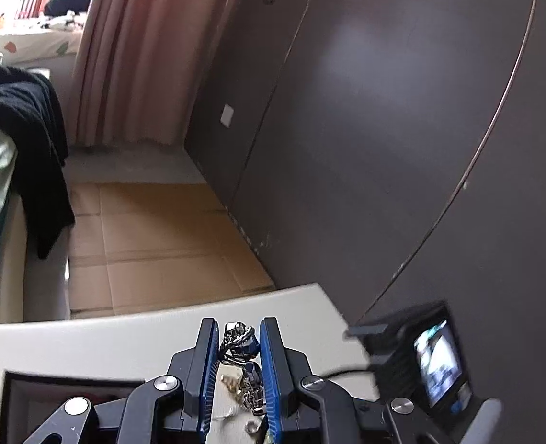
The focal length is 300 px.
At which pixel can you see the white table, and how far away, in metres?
(42,348), 0.179 metres

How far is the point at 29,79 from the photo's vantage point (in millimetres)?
656

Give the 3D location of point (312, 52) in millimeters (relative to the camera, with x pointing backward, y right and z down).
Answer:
(-847, 141, -554)

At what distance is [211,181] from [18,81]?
98.2 centimetres

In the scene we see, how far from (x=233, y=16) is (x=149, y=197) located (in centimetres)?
98.7

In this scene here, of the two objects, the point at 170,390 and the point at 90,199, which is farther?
the point at 90,199

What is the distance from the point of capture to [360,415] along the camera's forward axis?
0.066 m

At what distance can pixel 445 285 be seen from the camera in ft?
1.804

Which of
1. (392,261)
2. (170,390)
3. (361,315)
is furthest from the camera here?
(361,315)

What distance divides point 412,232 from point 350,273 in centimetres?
21.3

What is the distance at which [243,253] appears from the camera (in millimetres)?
1097

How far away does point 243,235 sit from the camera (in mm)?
1177

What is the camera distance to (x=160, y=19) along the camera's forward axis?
1.079 meters

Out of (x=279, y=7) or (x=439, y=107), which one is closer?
(x=439, y=107)

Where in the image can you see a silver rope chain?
[237, 341]

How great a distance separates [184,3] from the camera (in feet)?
3.560

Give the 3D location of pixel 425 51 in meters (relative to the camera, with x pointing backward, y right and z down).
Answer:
(-0.553, 0.376, -0.414)

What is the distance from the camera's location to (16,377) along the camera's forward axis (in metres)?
0.115

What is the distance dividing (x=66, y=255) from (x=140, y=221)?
1.062 feet
